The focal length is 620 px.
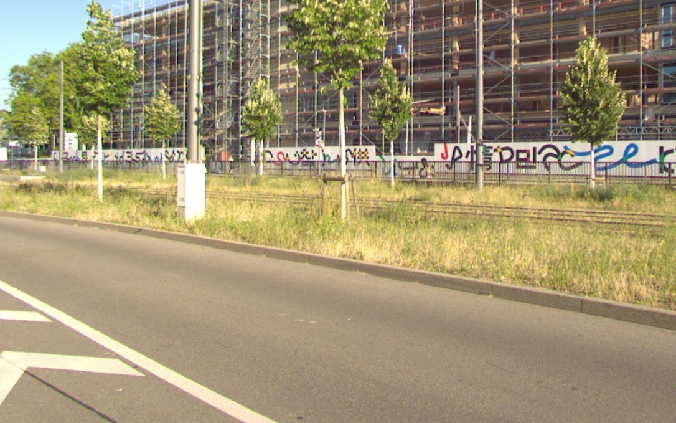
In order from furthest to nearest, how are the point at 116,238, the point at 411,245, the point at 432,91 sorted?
1. the point at 432,91
2. the point at 116,238
3. the point at 411,245

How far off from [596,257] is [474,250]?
5.44ft

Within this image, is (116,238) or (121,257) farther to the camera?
(116,238)

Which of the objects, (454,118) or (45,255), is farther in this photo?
(454,118)

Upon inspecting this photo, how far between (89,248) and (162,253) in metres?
1.58

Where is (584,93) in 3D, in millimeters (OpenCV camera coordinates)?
(9549, -4408, 23285)

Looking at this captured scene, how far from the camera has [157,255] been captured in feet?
32.0

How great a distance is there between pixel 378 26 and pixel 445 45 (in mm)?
40182

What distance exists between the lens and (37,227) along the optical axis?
572 inches

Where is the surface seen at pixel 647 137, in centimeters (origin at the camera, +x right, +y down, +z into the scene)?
(2113, -486, 4114)

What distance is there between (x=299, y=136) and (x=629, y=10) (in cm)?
3177

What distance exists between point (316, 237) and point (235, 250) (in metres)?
1.28

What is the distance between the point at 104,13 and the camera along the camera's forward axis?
1927 cm

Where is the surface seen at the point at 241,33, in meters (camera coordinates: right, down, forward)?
(-10.83, -19.32, 68.74)

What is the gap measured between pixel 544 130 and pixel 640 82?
830cm

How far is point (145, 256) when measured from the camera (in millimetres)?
9749

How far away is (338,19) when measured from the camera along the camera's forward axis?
11706 mm

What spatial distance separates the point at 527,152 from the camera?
39595 millimetres

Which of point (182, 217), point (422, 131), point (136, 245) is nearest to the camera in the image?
point (136, 245)

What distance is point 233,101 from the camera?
67526 mm

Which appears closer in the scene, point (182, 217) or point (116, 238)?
point (116, 238)

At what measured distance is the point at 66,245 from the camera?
1126 centimetres

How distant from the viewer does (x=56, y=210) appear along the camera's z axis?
17170 mm
